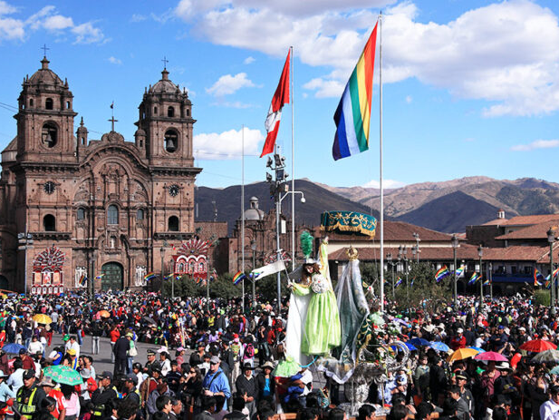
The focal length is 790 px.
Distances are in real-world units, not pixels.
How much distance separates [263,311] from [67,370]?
1895 centimetres

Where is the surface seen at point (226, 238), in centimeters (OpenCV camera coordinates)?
(-478, 251, 7090)

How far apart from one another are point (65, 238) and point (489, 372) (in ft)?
182

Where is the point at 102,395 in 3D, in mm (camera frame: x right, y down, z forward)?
(-2475, 2589, 11091)

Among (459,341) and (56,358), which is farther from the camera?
(459,341)

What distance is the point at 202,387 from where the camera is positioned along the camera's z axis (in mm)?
12515

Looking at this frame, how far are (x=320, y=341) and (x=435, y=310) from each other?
2250cm

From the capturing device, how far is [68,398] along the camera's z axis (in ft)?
36.8

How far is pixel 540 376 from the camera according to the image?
12194mm

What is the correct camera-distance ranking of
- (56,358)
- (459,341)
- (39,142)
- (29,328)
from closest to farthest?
(56,358), (459,341), (29,328), (39,142)

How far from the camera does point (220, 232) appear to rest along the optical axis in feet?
257

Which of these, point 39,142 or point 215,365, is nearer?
point 215,365

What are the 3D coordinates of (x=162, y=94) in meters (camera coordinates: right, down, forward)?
(-10.14, -9.99, 68.74)

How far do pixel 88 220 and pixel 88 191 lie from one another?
8.00 ft

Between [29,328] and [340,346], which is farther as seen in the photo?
[29,328]

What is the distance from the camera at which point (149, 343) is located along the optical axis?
3149 centimetres

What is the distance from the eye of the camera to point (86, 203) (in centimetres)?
6607

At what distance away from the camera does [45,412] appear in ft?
29.1

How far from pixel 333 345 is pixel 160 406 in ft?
13.4

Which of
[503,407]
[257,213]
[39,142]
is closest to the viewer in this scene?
[503,407]

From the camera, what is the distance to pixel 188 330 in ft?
97.7

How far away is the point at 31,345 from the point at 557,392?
12.1 metres

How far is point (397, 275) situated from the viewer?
156 ft
